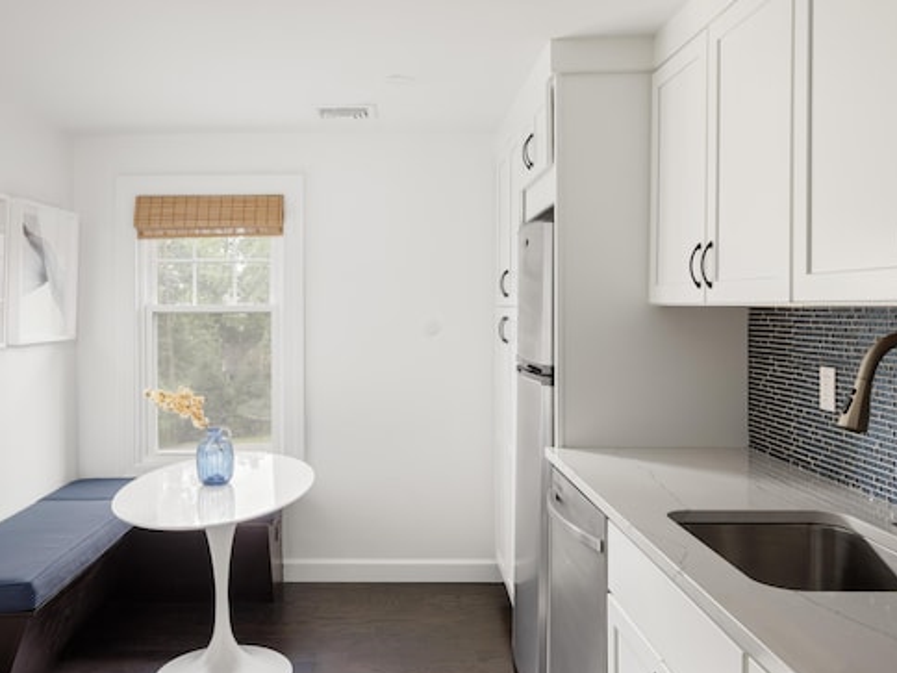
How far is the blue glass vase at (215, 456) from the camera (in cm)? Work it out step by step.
Edge pixels: (215, 426), (215, 486)
Physical size ≈ 23.7 cm
Size in pixels = 486 − 426 = 60 px
Focal length ≈ 890 px
Distance from the camera = focal length × physical size / size in pixels = 890 × 23.7 / 60 = 351.6 cm
